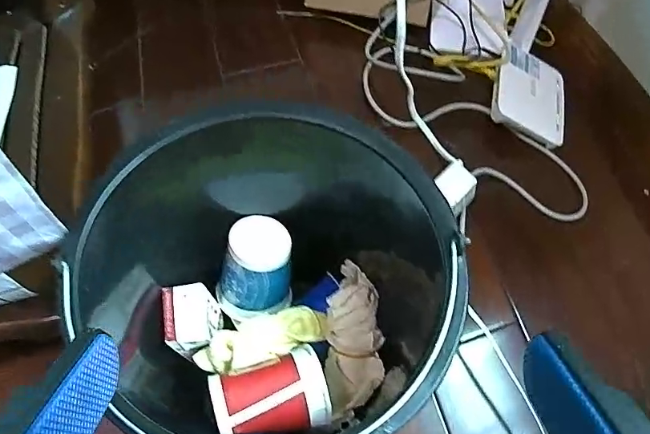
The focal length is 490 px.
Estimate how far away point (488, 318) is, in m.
0.506
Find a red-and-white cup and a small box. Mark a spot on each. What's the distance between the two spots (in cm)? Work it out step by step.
Red-and-white cup: pixel (284, 395), depth ≈ 32.7 cm
Small box: pixel (191, 312), depth ≈ 39.3 cm
Gap in the image plane ≈ 9.2 cm
Depth gap = 39.3 − 32.7 = 6.6 cm
Distance = √(gap in the image plane² + depth gap²) = √(9.2² + 6.6²) = 11.3 cm
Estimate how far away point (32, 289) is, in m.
0.366
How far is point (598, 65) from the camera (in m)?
0.661
